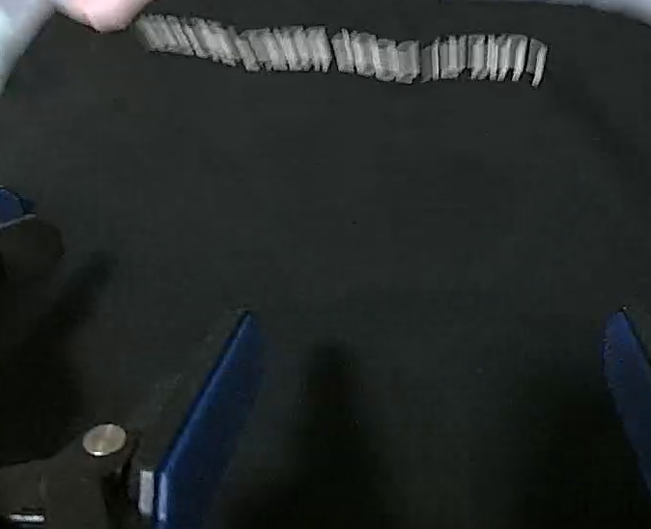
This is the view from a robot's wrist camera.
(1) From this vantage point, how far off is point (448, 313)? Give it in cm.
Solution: roughly 16.4 cm
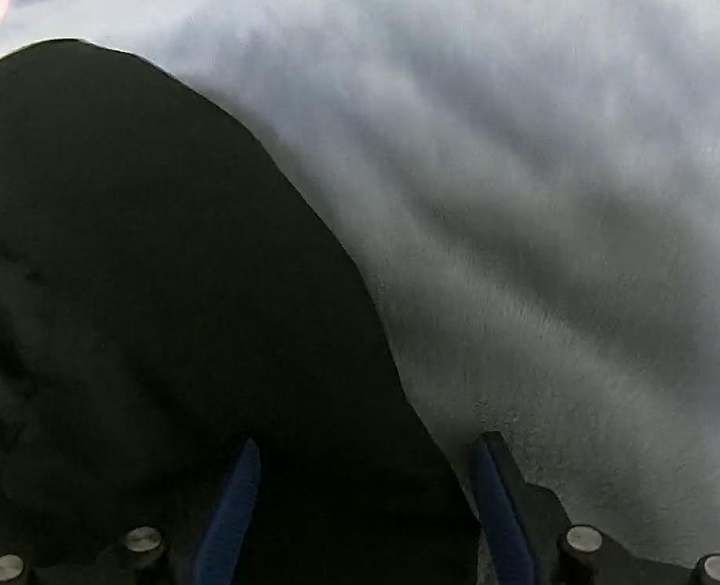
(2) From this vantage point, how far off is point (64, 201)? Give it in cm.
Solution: roughly 13.4 cm
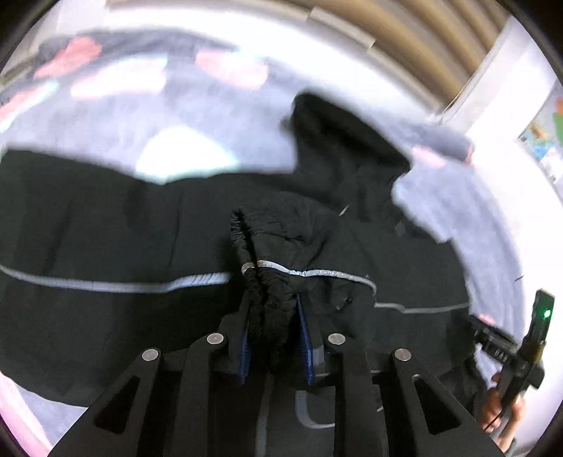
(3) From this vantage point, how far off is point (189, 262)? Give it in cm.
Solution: roughly 16.0 cm
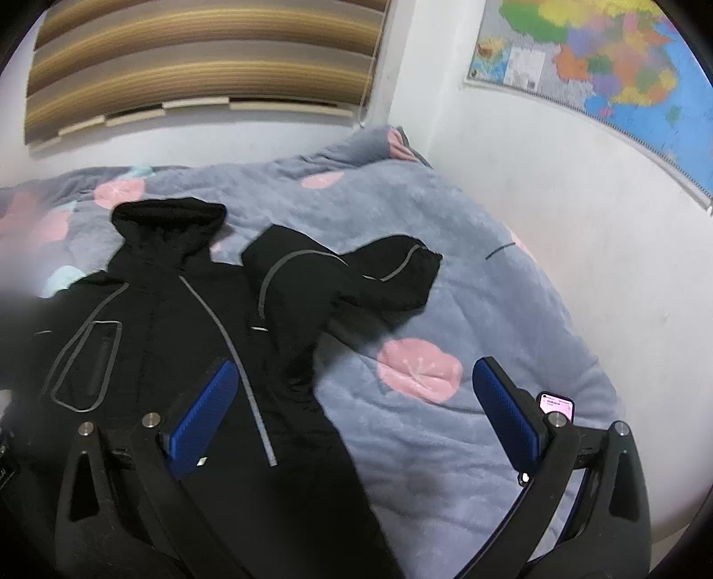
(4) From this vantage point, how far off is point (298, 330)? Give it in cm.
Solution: roughly 25.8 cm
